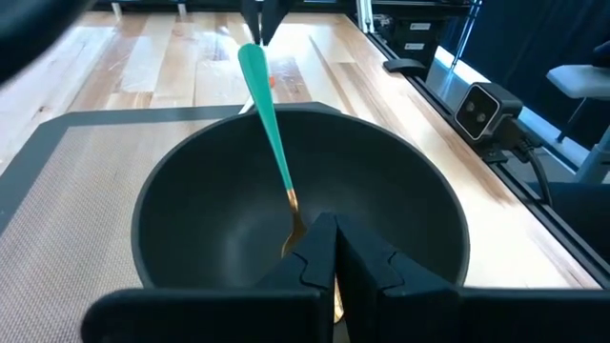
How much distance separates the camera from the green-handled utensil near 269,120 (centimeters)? Somewhere near 18 cm.
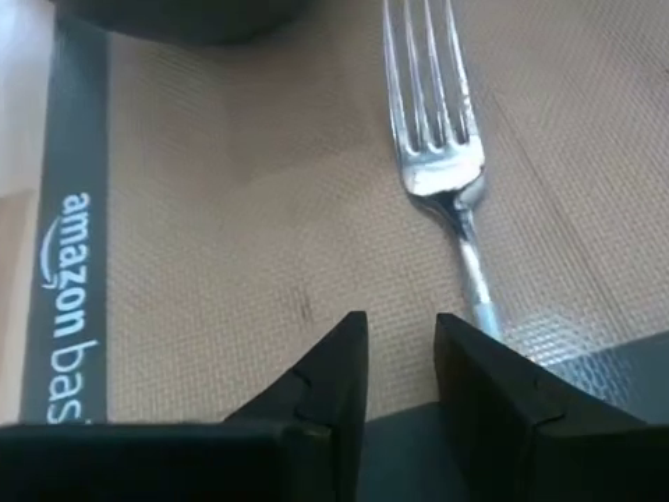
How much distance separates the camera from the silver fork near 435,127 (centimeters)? Somewhere near 14 cm.
